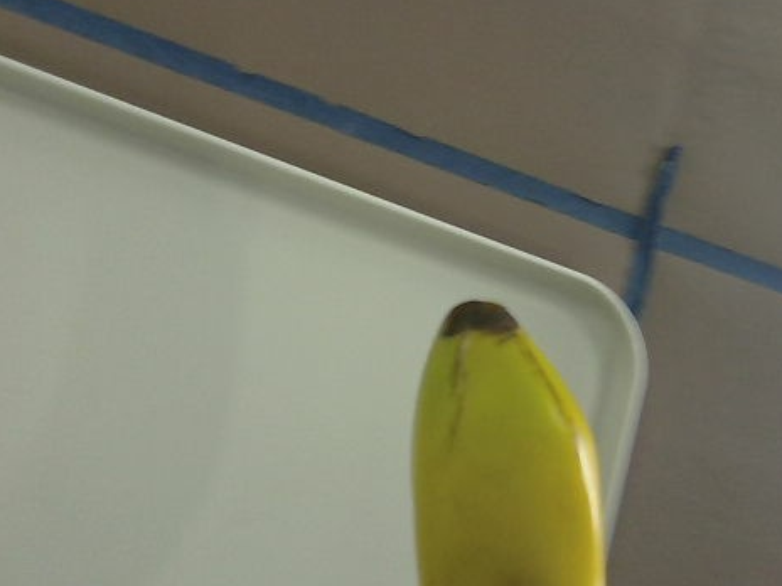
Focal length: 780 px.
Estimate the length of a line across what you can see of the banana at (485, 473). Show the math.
Real span ≈ 3.2 cm
Opposite edges: (414, 476), (598, 469)
Span in pixels = √((598 − 414)² + (476 − 469)²) = 184 px
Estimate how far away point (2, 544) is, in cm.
24.8
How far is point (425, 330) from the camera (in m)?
0.29
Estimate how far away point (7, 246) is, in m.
0.26
